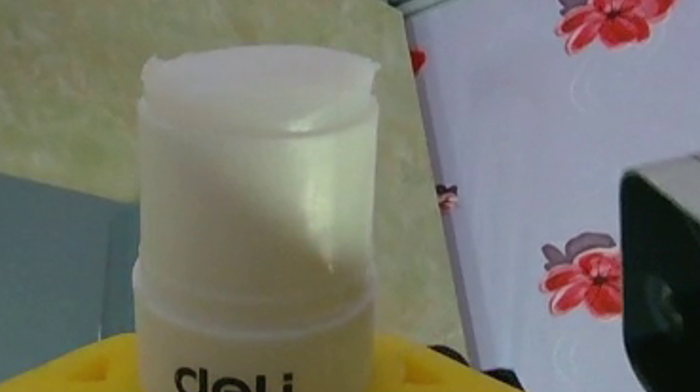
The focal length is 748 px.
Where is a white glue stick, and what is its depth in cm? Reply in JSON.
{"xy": [254, 216], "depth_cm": 6.2}
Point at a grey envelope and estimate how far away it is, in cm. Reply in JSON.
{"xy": [37, 282], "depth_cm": 40.2}
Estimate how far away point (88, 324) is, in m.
0.42
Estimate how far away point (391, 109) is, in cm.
80.3
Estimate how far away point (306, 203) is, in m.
0.06
